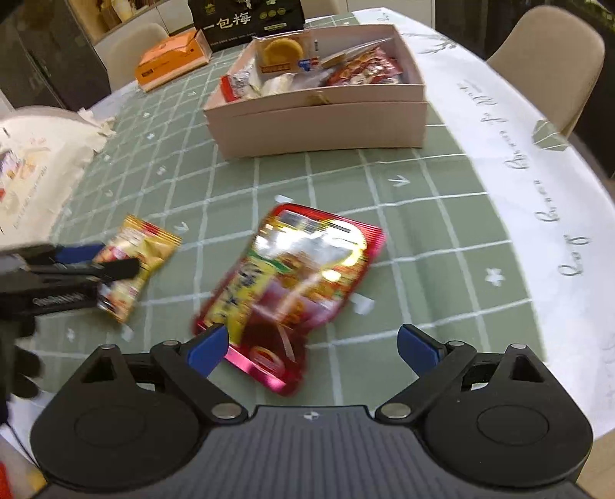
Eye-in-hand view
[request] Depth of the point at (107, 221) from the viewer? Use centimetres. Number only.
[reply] 27.7
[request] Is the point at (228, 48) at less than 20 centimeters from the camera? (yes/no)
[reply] No
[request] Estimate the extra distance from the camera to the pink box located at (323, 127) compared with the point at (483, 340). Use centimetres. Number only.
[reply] 7.6
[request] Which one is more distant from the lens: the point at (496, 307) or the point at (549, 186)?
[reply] point at (549, 186)
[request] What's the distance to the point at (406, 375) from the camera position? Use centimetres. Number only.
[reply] 15.3
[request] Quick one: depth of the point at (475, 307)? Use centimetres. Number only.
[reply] 16.2
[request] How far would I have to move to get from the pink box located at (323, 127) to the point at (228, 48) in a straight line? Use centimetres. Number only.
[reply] 46.6
